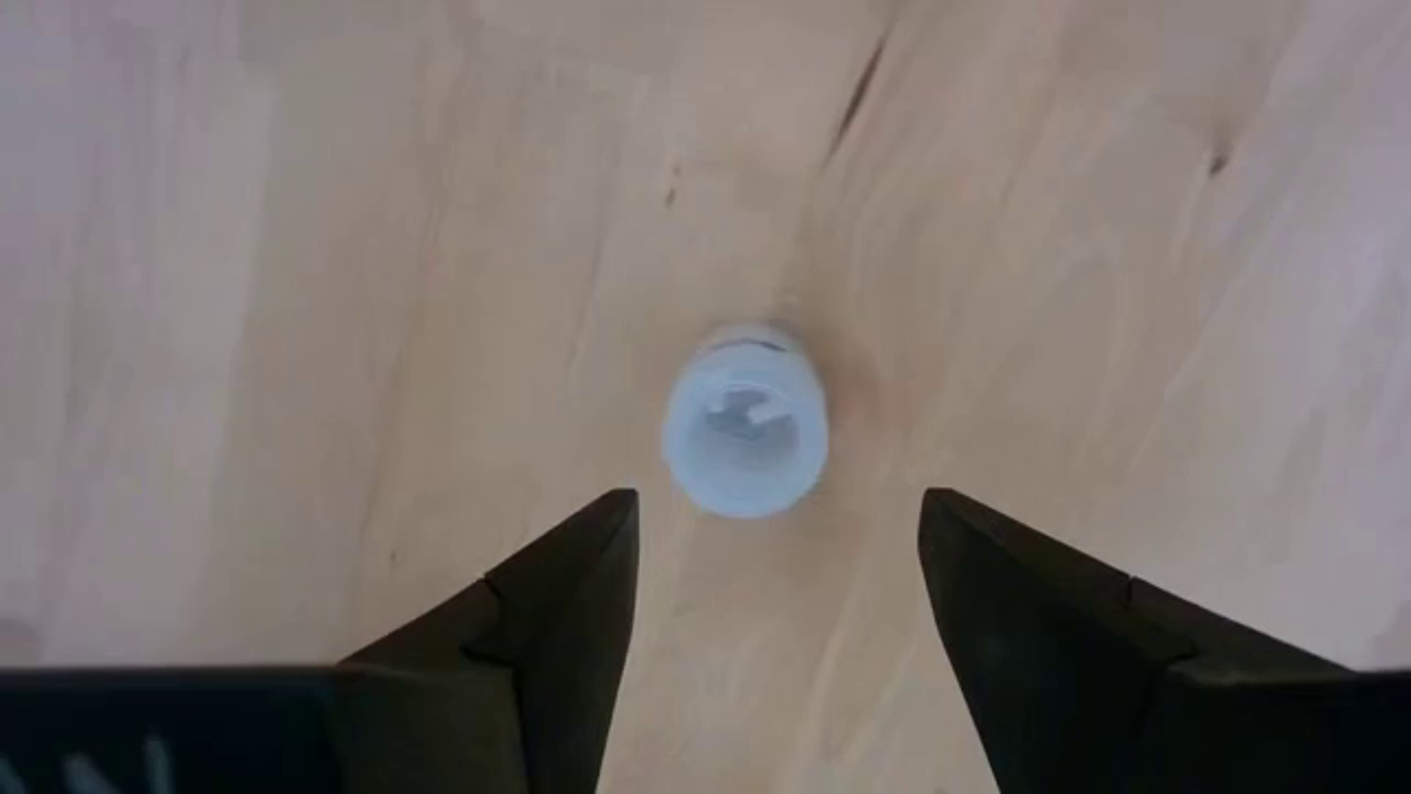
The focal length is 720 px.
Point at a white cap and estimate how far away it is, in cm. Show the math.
Location: (746, 411)
Edges: (666, 421), (825, 421)
Size in pixels = 825 - 666 = 159 px
Real size ≈ 3.0 cm
Distance = focal length · real size / size in pixels = 720 · 3.0 / 159 = 13.6 cm
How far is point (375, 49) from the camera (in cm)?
18.1
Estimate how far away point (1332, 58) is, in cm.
16.6
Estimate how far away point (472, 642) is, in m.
0.06
